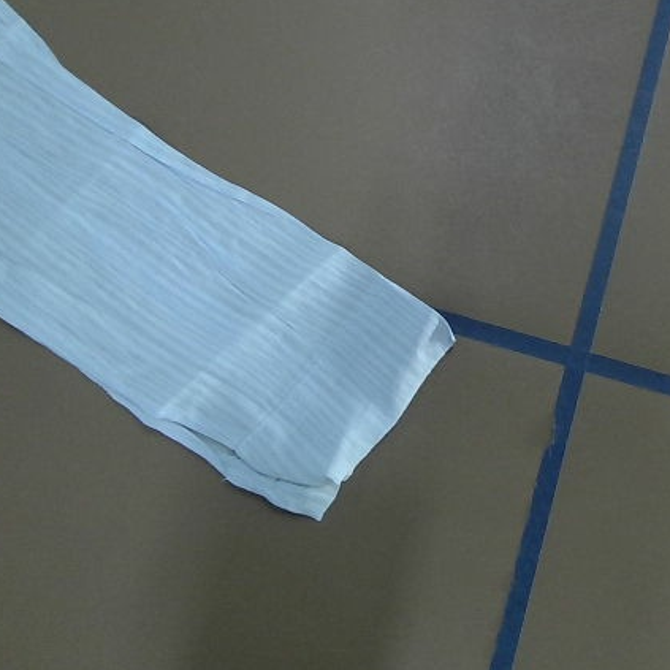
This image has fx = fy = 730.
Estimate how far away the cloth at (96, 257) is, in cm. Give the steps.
Real size: about 11.5 cm
Endpoints: (35, 338), (178, 152)
Size in pixels = sqrt((178 - 35)^2 + (338 - 152)^2) = 235 px
Depth = focal length * real size / size in pixels = 730 * 11.5 / 235 = 35.7 cm
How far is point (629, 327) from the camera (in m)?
0.37
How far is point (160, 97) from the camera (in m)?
0.39
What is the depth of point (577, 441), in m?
0.35
